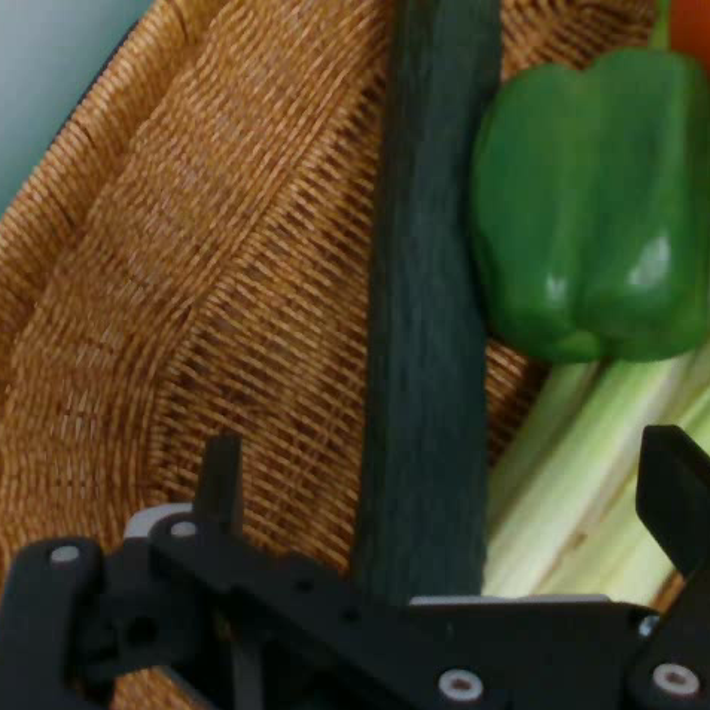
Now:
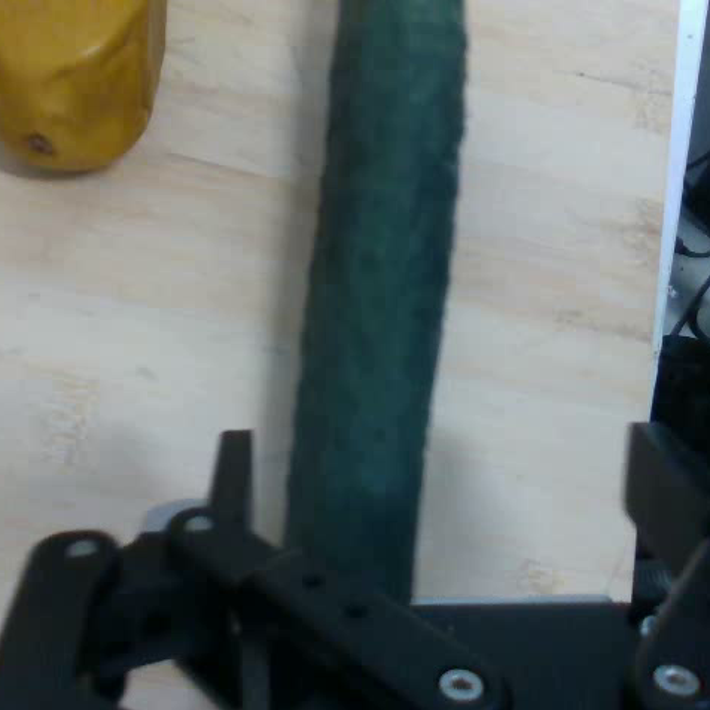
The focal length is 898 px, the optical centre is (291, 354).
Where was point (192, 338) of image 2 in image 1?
out of view
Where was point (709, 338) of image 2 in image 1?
out of view
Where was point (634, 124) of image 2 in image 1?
out of view
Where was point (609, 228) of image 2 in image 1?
out of view
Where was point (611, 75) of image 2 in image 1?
out of view
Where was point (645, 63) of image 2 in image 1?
out of view
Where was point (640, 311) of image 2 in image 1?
out of view
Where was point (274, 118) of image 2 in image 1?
out of view
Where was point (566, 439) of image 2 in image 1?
out of view
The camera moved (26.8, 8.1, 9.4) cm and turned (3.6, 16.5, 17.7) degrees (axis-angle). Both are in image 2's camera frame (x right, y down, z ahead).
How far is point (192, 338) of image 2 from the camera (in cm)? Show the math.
Same point in image 1: out of view, so can't triangulate
Estimated depth ≈ 25.4 cm
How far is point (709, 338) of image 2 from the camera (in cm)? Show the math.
Same point in image 1: out of view, so can't triangulate
Estimated depth ≈ 92.8 cm
